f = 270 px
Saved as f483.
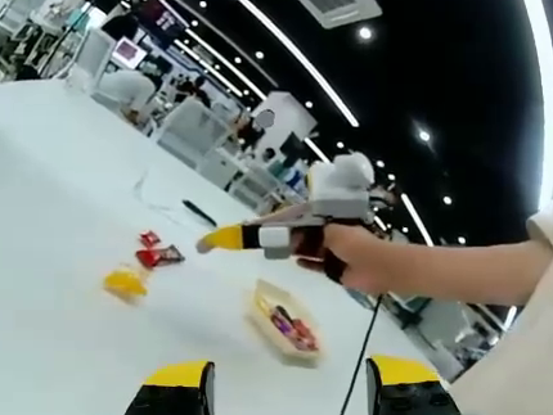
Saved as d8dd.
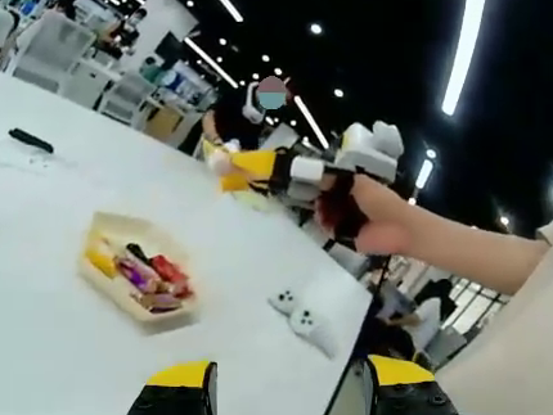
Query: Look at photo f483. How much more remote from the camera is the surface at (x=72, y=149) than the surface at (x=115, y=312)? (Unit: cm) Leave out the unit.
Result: 21
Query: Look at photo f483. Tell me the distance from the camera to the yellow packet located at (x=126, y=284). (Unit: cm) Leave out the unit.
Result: 28
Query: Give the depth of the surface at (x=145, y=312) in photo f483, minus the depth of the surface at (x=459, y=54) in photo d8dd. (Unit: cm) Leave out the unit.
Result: -124
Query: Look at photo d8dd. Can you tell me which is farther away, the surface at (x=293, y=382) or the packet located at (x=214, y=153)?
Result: surface at (x=293, y=382)
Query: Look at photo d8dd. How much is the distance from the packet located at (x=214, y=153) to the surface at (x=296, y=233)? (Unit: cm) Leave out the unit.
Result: 138
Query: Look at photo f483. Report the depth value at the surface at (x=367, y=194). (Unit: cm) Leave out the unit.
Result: 29
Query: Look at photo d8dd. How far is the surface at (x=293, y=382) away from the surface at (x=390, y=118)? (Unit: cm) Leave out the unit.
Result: 436
